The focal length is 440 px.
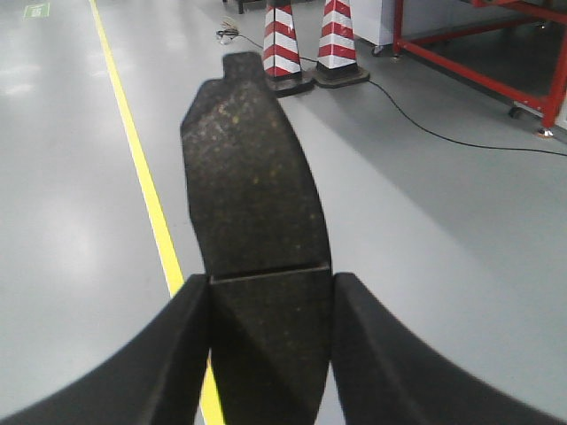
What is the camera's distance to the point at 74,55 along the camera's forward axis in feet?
11.957

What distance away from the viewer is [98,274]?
5.075 ft

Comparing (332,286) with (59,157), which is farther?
(59,157)

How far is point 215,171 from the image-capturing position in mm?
117

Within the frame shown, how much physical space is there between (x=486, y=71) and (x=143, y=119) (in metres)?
2.098

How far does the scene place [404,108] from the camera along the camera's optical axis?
2487mm

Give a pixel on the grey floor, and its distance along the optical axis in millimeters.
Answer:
(443, 230), 1647 millimeters

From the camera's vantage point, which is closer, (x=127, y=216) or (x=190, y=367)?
(x=190, y=367)

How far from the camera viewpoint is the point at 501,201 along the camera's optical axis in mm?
1763

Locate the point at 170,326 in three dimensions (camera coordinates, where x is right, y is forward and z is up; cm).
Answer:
(-2.2, 9.3, -2.8)

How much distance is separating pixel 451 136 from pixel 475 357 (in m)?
1.272

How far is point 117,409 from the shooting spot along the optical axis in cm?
6.6

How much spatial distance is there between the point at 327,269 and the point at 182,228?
1654 mm

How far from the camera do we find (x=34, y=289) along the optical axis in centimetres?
151.2

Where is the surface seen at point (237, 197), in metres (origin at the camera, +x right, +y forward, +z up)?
(-0.009, 0.117, -0.001)

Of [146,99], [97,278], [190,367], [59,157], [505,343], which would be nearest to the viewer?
[190,367]

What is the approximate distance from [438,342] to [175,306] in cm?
132.1

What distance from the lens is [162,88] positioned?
294.1cm

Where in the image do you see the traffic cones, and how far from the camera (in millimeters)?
(282, 45), 2651 millimeters
